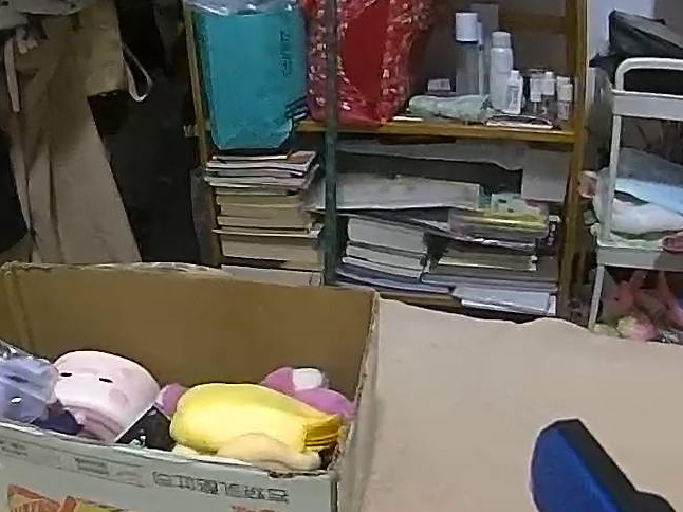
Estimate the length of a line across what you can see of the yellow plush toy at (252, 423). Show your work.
Actual size ≈ 7.0 cm
Edges: (176, 408), (336, 441)
Apparent size = √((336 − 176)² + (441 − 408)²) = 163 px
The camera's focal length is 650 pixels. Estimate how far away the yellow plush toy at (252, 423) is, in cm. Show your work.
Distance = focal length × actual size ÷ apparent size = 650 × 7.0 ÷ 163 = 27.9 cm
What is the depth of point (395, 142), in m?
1.144
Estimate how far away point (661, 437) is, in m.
0.360
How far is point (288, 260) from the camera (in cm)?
123.9
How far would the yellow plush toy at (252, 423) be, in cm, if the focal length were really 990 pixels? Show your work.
Distance = focal length × actual size ÷ apparent size = 990 × 7.0 ÷ 163 = 42.5 cm
